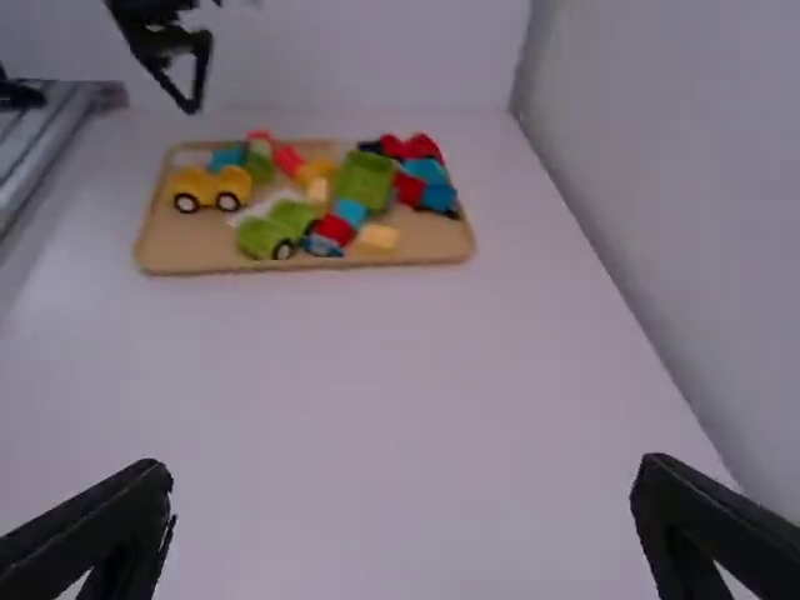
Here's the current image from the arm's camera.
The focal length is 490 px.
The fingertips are 28 cm off the work surface.
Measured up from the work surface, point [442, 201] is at 2 cm.
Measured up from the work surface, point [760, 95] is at 23 cm.
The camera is 37 cm above the work surface.
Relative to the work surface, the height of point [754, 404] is 4 cm.
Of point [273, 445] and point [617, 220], point [273, 445] is lower.
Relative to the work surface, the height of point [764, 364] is 7 cm.
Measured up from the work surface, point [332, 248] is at 2 cm.
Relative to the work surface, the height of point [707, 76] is 22 cm.
